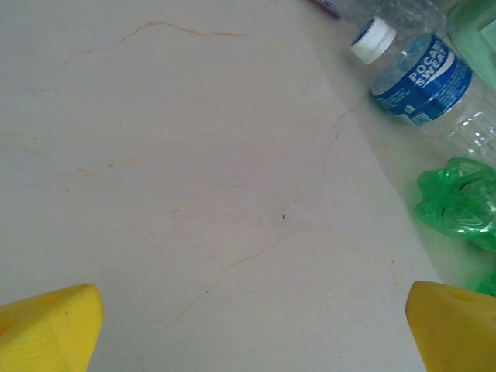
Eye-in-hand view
The lateral move that lines the hand up with the blue-labelled bottle @ (422, 83) is 0.130 m to the right.
In the gripper's own frame, the blue-labelled bottle @ (422, 83)'s up/down displacement from the approach line is 0.042 m up.
Projected onto the approach axis, the distance from the fingertips to the blue-labelled bottle @ (422, 83) comes to 0.174 m.
